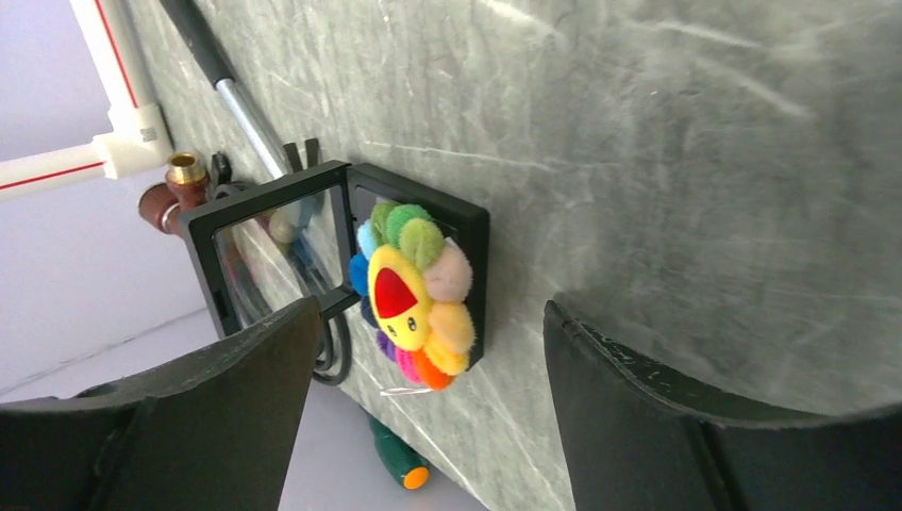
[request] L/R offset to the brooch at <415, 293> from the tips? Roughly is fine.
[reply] Left 6 millimetres.
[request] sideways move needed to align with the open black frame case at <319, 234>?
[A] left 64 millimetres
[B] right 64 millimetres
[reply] A
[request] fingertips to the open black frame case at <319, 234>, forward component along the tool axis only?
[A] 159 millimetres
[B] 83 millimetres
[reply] B
